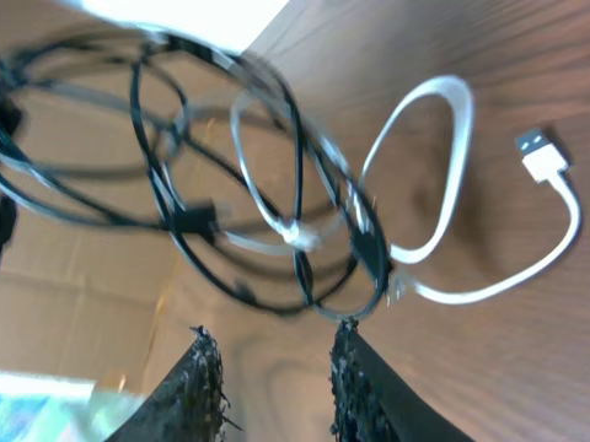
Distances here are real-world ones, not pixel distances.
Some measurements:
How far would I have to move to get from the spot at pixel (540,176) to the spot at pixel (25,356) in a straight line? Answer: 0.952 m
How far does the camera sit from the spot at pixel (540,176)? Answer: 0.211 m
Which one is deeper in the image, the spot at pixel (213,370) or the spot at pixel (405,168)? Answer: the spot at pixel (405,168)
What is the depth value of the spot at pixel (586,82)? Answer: 0.205 m
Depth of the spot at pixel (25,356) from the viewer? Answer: 0.790 m
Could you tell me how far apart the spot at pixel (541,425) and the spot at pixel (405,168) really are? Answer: 0.179 m
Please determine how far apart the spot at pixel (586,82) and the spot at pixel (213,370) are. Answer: 0.222 m
